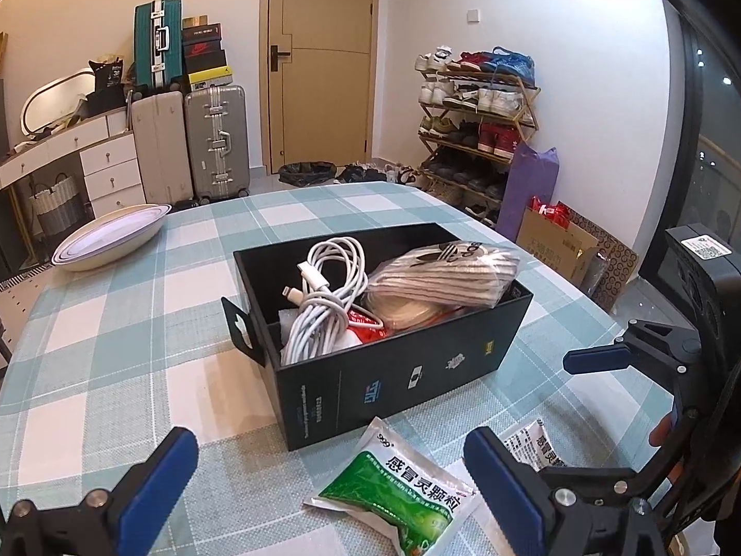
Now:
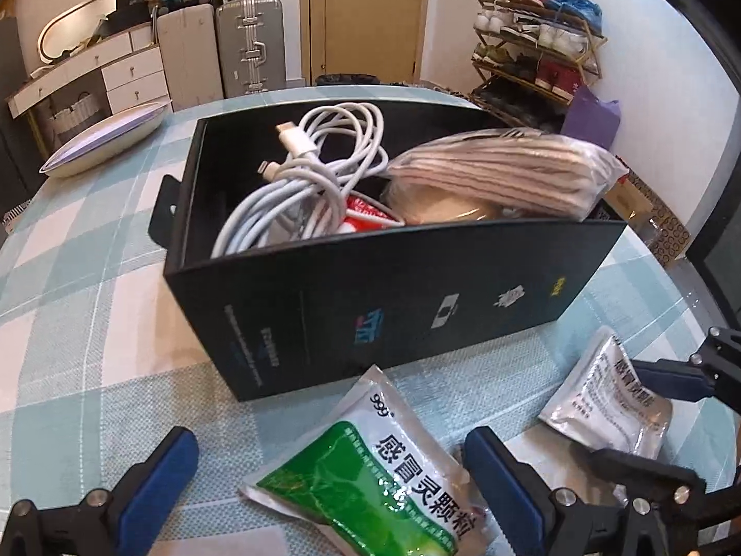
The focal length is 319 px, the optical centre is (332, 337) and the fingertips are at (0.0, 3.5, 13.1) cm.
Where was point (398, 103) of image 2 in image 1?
[369, 231]
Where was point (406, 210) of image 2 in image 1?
[382, 312]
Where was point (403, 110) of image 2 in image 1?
[372, 233]
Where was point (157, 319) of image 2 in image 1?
[212, 401]
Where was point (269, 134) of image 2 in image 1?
[282, 262]
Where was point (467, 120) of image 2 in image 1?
[418, 234]
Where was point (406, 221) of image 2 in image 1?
[383, 322]
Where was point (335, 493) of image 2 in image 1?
[370, 490]
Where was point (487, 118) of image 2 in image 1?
[433, 229]
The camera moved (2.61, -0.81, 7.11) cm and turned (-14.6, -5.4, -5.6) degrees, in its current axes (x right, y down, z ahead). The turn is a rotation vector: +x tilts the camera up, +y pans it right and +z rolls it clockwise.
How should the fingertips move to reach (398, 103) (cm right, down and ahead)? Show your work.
In image 1: (369, 231)
Lens distortion: too large to triangulate
Estimated depth ≈ 14.0 cm
Right of the camera ≈ 3.7 cm
Down from the camera ≈ -13.0 cm
From the fingertips = (right, down, depth) - fingertips = (3.7, -13.0, 14.0) - (0.0, 3.5, 13.1) = (3.7, -16.5, 0.9) cm
Would the fingertips close on that exact spot? no
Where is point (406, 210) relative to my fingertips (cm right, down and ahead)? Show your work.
In image 1: (382, 312)
Lens distortion: too large to triangulate
Estimated depth ≈ 13.9 cm
Right of the camera ≈ 3.5 cm
Down from the camera ≈ -6.0 cm
From the fingertips = (right, down, depth) - fingertips = (3.5, -6.0, 13.9) - (0.0, 3.5, 13.1) = (3.5, -9.5, 0.8) cm
Would the fingertips close on that exact spot? no
